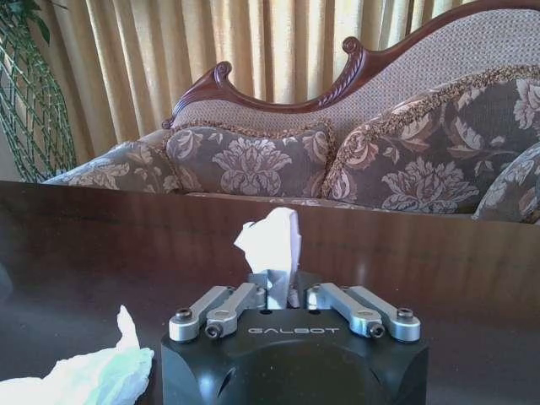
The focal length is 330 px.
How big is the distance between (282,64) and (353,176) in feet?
3.42

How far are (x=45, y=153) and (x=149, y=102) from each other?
754 mm

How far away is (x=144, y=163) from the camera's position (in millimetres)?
1323

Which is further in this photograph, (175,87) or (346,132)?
(175,87)

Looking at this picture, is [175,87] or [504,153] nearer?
[504,153]

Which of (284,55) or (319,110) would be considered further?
(284,55)

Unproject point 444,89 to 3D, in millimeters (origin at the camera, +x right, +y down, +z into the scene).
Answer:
(598, -388, 1104)

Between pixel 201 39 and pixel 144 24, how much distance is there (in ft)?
1.24

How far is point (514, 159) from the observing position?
105.1 cm

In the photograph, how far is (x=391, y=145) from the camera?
1.16 meters

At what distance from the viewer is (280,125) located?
4.730 ft

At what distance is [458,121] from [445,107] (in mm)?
65

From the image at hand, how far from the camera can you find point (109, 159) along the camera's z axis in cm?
125.8

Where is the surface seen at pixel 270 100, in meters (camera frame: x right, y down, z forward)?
(0.024, -0.644, 2.042)

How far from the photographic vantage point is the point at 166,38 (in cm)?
204.8

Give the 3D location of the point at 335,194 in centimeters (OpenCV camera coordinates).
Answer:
(26.3, -4.0, 126.4)

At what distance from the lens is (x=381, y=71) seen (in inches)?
52.83

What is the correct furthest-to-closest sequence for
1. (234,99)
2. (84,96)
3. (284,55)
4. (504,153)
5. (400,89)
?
(84,96)
(284,55)
(234,99)
(400,89)
(504,153)

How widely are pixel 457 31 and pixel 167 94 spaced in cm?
171.7

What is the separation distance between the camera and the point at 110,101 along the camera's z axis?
89.68 inches

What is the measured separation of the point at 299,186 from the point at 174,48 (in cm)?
137.9

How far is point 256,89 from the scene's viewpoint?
6.657 ft

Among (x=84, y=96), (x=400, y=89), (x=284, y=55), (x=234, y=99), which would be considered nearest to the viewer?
(x=400, y=89)
